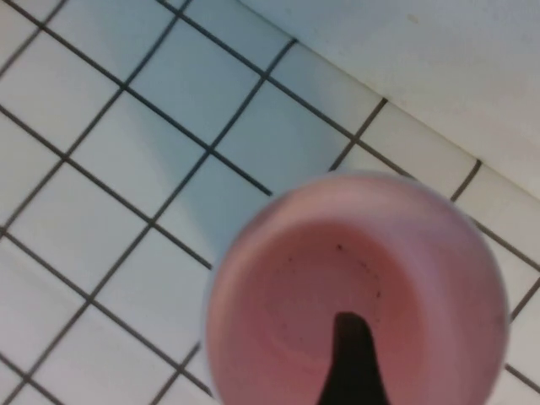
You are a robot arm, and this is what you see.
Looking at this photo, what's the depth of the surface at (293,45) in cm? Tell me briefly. From the lens, the surface at (293,45) is about 26.0 cm away.
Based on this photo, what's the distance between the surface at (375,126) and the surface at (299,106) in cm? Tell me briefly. The surface at (299,106) lies at a distance from the surface at (375,126) of about 3.9 cm.
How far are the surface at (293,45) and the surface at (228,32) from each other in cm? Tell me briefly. The real-world distance between the surface at (293,45) and the surface at (228,32) is approximately 3.4 cm.
